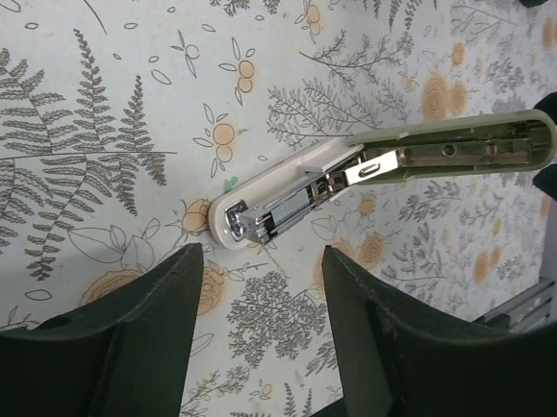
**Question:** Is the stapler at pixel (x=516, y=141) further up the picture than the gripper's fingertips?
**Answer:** Yes.

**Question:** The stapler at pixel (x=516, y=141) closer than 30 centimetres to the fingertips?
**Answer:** Yes.

